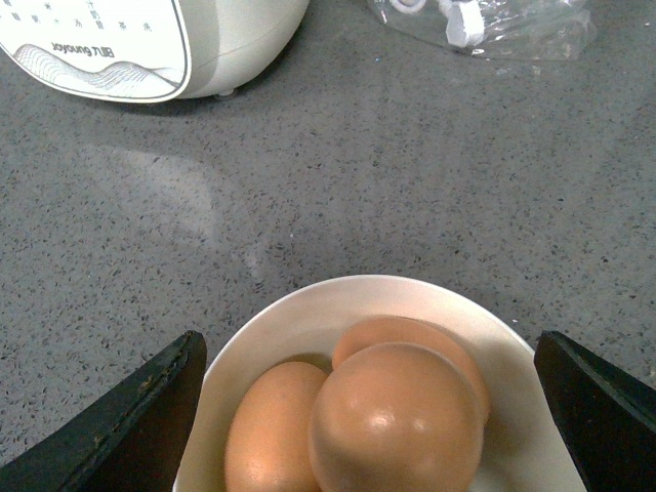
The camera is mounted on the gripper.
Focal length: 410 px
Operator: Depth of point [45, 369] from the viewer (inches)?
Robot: 7.2 in
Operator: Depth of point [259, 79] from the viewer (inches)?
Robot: 12.4 in
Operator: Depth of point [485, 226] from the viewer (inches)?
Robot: 8.6 in
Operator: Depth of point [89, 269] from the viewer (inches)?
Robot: 8.5 in
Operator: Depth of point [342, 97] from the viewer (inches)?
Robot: 11.6 in
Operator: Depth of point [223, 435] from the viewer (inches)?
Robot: 5.1 in
